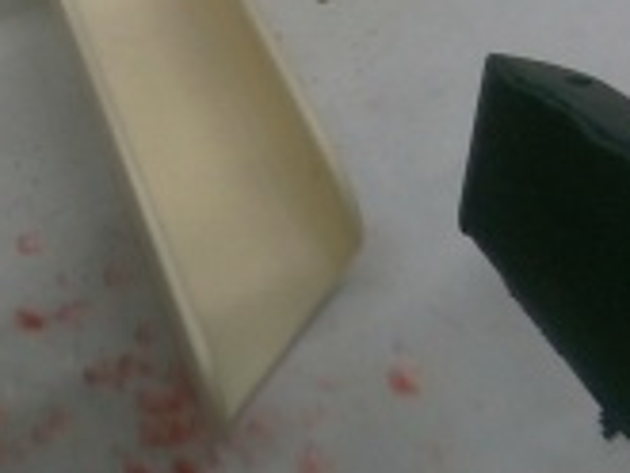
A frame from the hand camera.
How distant is the dustpan handle at (208, 165) from the spot at (143, 387)?
A) 7.7 centimeters
B) 1.7 centimeters
C) 3.6 centimeters
=> C)
the depth at the dustpan handle at (208, 165)?
A) 27.5 centimeters
B) 13.3 centimeters
=> B)
In this photo, does the spot at (616, 242) lie less than 6 centimeters from the point the shot was taken from?
A) Yes
B) No
=> B)
Estimate how far the spot at (616, 242) lies from the spot at (486, 314) in the physical scene.
A) 3.1 centimeters
B) 5.1 centimeters
=> B)
What's the distance to the spot at (486, 314) from the camera position?
A) 13.5 centimeters
B) 3.0 centimeters
C) 6.4 centimeters
=> A)
